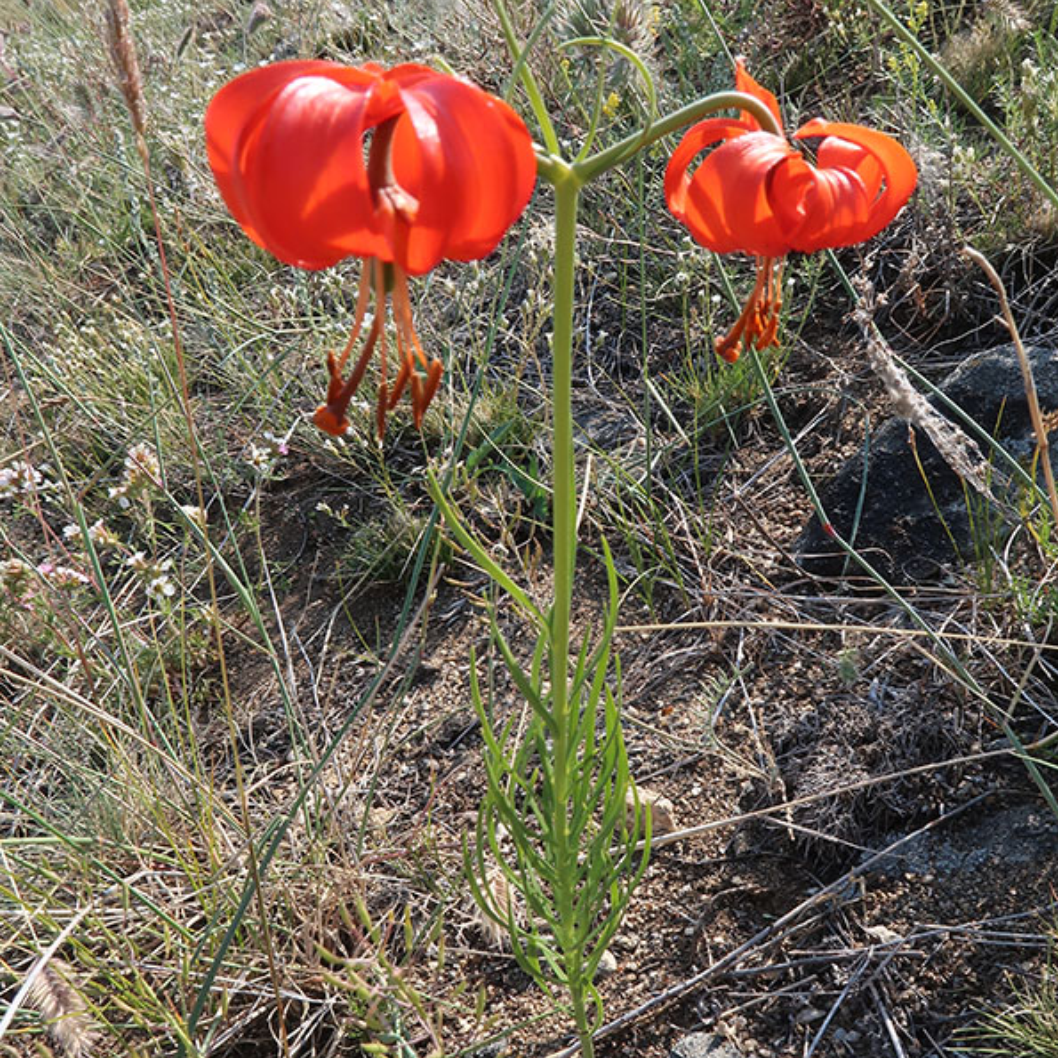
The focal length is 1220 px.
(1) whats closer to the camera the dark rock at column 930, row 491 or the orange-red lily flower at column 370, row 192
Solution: That's the orange-red lily flower.
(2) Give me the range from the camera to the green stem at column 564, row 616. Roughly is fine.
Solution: I'd estimate 23 cm.
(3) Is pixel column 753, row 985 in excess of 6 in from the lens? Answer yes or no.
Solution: Yes.
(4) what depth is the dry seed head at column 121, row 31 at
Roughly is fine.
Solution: Around 25 cm.
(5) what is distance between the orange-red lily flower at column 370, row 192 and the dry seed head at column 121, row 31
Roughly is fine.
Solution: That's roughly 13 cm.
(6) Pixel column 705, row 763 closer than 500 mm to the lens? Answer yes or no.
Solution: Yes.
